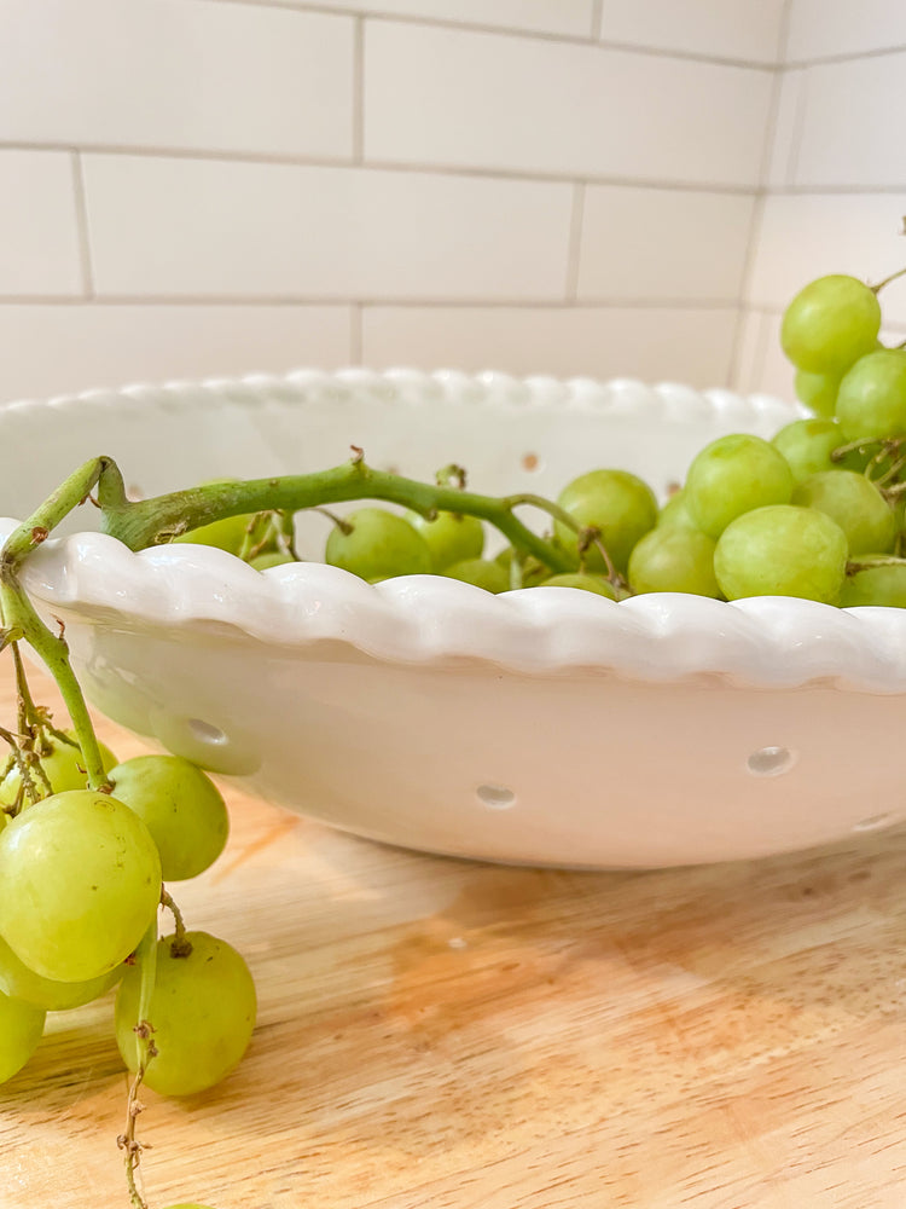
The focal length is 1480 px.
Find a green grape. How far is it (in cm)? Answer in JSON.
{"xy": [190, 1014], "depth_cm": 21.8}
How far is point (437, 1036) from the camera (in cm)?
23.0
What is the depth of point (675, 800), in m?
0.223
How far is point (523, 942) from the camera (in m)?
0.243
